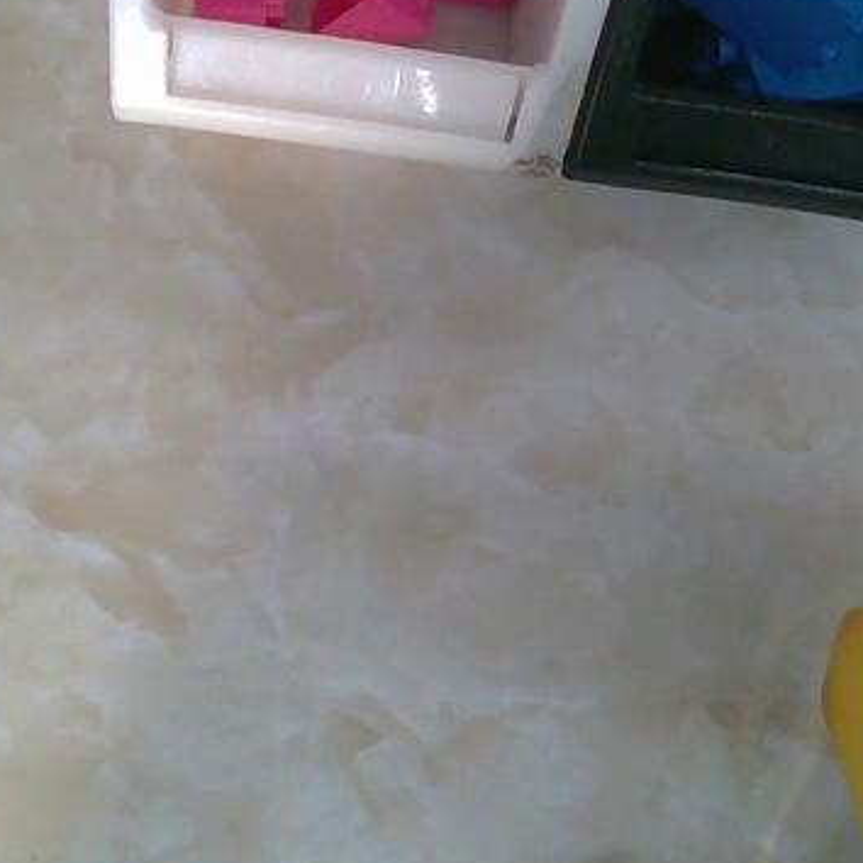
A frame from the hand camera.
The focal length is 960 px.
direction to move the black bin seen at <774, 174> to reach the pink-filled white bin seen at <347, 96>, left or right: left
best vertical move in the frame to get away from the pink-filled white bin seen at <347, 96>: down
